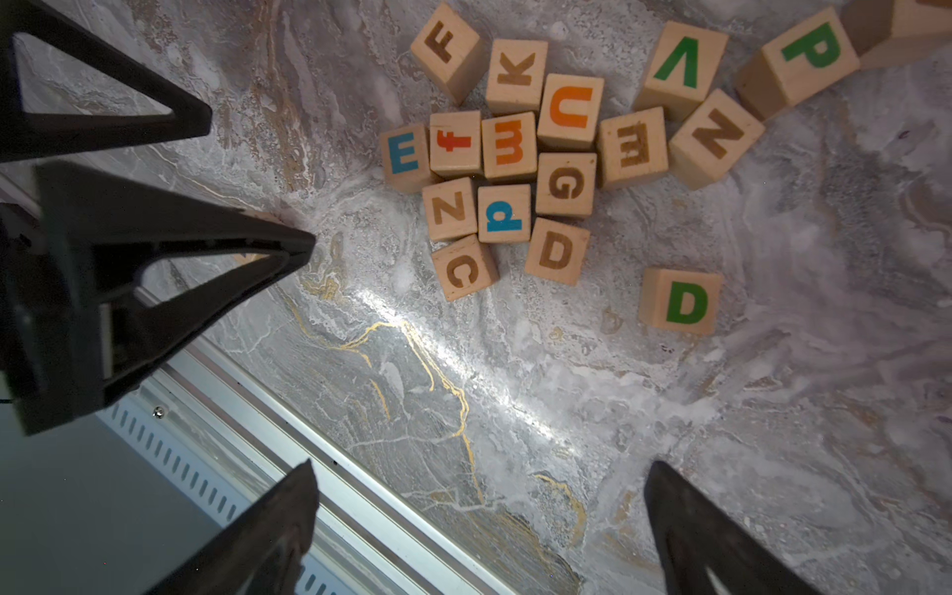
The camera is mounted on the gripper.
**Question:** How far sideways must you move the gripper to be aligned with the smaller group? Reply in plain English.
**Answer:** Looks like 50 mm right.

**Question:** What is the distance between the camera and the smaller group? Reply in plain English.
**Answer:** Roughly 176 mm.

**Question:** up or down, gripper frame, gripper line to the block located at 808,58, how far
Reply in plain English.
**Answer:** 109 mm up relative to the gripper axis.

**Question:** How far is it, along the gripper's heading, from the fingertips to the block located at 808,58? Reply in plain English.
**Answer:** 119 mm.

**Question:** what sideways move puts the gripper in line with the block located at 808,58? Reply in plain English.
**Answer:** Close to 150 mm right.

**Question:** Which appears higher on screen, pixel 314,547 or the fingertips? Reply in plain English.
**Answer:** In the frame, the fingertips appear higher than pixel 314,547.

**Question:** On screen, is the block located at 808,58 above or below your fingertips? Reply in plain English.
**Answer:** In the photo, the block located at 808,58 is above the fingertips.

